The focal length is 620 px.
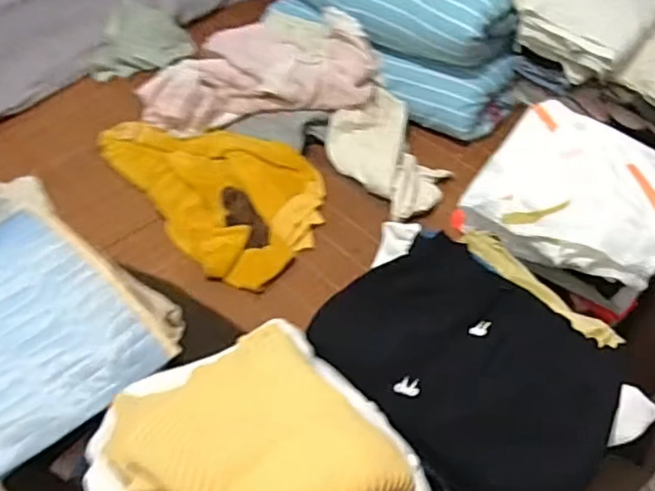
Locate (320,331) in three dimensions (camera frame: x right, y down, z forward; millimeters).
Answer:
(-5, 97, 703)

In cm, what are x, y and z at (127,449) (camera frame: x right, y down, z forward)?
(-16.3, 17.1, 54.9)

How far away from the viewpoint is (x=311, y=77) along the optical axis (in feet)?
4.49

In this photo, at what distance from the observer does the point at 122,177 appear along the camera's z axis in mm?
1419

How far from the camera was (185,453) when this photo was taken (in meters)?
0.52

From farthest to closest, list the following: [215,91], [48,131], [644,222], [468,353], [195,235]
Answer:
[48,131] > [215,91] > [195,235] > [644,222] > [468,353]

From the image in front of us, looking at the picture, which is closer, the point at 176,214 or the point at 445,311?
the point at 445,311

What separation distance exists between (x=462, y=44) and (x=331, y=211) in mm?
436

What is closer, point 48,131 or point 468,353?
point 468,353

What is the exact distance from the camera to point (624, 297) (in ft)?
2.63

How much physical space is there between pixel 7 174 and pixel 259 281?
692 millimetres

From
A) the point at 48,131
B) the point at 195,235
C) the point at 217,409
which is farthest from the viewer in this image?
the point at 48,131

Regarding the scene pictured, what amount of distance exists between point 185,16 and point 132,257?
0.81 m

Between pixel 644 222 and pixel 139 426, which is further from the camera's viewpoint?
pixel 644 222

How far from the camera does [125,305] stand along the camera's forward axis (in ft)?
2.54

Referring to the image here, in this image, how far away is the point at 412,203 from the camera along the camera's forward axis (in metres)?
1.26

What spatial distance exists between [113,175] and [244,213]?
0.34 metres

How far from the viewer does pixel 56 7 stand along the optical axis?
1.81 meters

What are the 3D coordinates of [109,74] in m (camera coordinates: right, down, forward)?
(-0.510, -0.409, 1.637)

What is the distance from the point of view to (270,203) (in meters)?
1.30

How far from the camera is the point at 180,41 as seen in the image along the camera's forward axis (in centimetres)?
165.9

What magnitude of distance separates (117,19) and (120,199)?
566 mm

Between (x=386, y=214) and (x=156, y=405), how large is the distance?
2.433 ft
